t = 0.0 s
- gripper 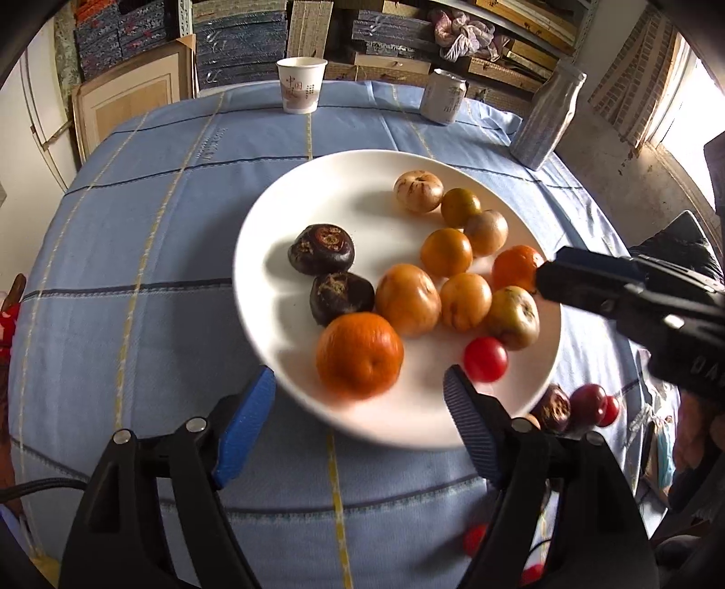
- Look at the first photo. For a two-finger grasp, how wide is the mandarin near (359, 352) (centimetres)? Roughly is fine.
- The breadth of the mandarin near (359, 352) is about 5 cm.
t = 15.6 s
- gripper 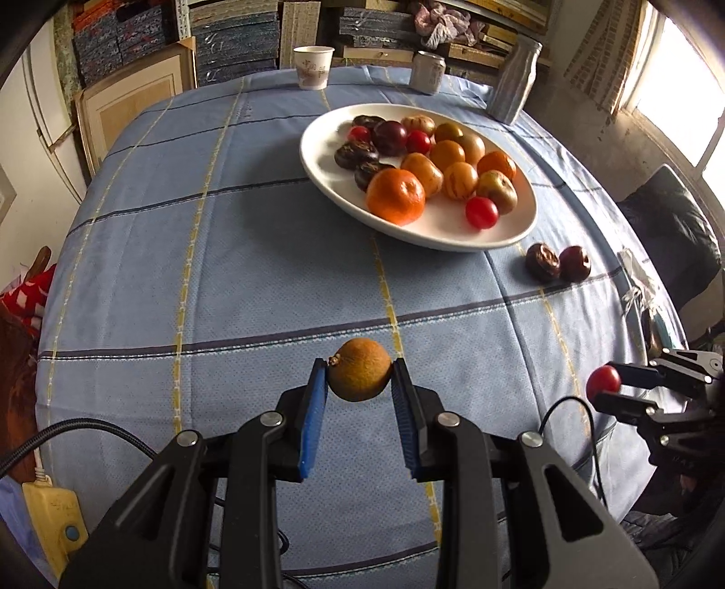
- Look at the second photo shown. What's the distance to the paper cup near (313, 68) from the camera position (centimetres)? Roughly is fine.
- The camera is separated from the paper cup near (313, 68) by 36 cm.
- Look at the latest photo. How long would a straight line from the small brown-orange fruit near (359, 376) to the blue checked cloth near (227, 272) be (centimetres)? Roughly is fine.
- The direct distance between the small brown-orange fruit near (359, 376) and the blue checked cloth near (227, 272) works out to 15 cm.
